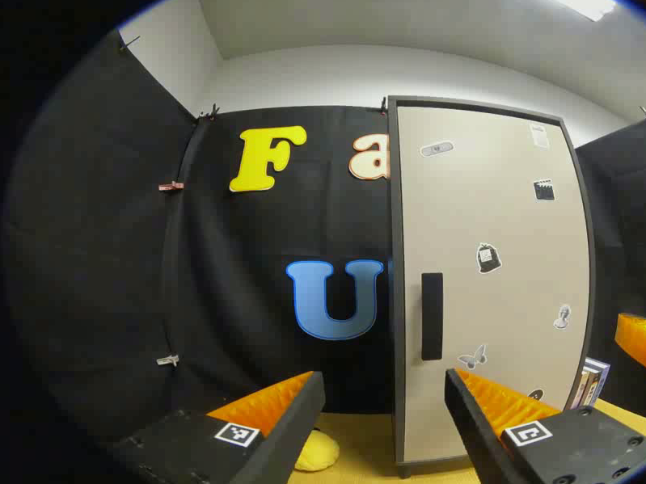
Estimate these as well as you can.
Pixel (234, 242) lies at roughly 89 cm from the camera.
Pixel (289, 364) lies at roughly 80 cm from the camera.
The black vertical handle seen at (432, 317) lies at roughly 31 cm from the camera.
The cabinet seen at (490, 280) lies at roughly 32 cm from the camera.
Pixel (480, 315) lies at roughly 32 cm from the camera.
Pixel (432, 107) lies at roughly 39 cm from the camera.
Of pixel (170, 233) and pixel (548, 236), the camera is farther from pixel (170, 233).
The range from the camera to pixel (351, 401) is 76 cm.
